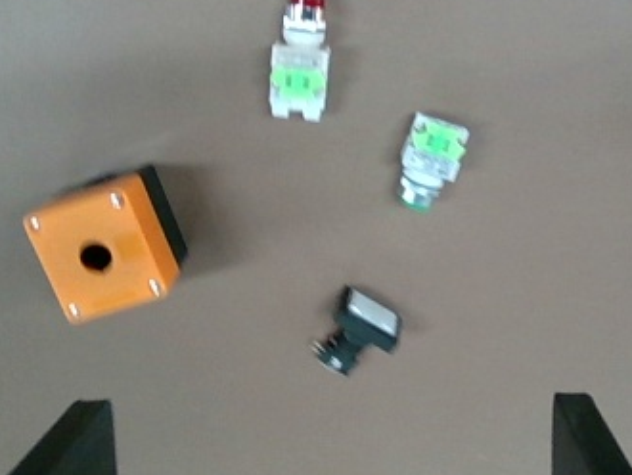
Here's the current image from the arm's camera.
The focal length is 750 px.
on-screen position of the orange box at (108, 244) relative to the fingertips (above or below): above
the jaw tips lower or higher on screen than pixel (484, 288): lower
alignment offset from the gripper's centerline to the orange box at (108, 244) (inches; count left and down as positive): (6.7, 1.5)
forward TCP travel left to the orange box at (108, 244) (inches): 12.3
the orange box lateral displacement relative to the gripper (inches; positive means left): 6.7
